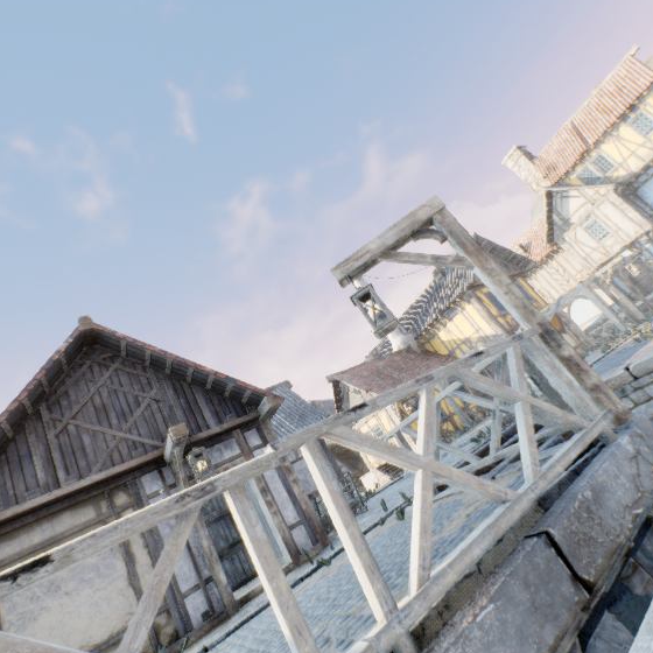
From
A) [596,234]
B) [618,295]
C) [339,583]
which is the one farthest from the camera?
[596,234]

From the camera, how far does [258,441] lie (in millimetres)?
8176

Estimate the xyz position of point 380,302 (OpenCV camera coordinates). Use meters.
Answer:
(0.59, -0.25, 4.14)

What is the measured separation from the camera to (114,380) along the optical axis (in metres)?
7.47

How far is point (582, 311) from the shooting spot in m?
27.7

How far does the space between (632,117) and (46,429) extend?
30458 millimetres

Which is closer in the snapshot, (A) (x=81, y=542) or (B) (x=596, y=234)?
(A) (x=81, y=542)

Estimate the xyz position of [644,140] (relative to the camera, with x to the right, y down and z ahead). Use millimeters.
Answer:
(17802, -10367, 22006)

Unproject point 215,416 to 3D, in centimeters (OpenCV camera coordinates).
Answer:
(-239, 195, 781)

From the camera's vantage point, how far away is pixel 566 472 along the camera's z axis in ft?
9.36

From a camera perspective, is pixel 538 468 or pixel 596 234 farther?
pixel 596 234

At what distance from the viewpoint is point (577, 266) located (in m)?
26.6

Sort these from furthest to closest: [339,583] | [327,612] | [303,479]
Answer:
[303,479] > [339,583] > [327,612]

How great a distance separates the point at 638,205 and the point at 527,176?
7.71 m

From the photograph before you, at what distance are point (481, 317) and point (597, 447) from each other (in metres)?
17.8

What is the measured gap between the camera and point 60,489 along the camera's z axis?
6.02 metres

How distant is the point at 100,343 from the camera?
7667 mm

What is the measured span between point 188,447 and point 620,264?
869 inches

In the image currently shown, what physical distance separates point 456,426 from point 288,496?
12.9 m

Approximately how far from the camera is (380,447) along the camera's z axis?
221 centimetres

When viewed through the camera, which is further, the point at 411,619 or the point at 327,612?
the point at 327,612

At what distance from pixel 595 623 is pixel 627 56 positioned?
31968 mm

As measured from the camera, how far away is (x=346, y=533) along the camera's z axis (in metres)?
1.84
